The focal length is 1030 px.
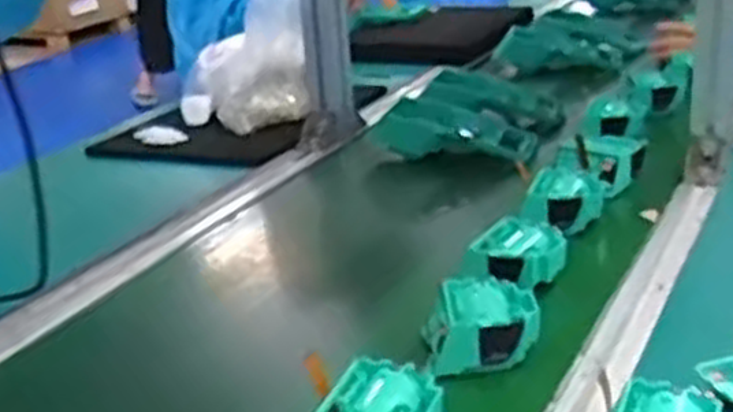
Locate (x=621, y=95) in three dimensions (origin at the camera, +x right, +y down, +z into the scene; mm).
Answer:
(314, -136, 1260)

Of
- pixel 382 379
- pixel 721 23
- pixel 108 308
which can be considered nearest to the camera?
pixel 382 379

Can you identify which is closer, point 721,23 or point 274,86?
point 721,23

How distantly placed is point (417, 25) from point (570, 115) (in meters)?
0.572

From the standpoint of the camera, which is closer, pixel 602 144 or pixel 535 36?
pixel 602 144

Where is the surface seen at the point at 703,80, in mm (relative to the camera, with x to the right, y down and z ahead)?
(339, -127, 1027)

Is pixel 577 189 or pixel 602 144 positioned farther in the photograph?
pixel 602 144

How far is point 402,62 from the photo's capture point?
5.783 ft

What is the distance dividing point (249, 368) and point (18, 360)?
19.1cm

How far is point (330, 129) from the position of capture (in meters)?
1.244

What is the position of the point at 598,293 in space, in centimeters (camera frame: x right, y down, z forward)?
(19.9, 7.5, 87.7)

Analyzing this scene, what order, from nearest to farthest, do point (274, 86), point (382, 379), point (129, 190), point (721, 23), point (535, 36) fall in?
1. point (382, 379)
2. point (721, 23)
3. point (129, 190)
4. point (274, 86)
5. point (535, 36)

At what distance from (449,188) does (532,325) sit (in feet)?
1.310

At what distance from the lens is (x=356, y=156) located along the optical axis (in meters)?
1.251

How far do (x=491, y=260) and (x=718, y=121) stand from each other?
0.356 meters

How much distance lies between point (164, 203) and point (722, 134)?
0.610 meters

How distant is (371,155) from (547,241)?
42.8cm

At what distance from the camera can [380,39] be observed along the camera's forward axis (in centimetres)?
181.1

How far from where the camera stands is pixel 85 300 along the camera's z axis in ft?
2.840

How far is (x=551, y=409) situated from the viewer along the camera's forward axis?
0.660m

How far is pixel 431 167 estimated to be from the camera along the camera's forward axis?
1183 millimetres

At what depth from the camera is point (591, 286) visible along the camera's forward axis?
87.6 cm

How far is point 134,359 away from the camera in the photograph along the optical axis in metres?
0.875
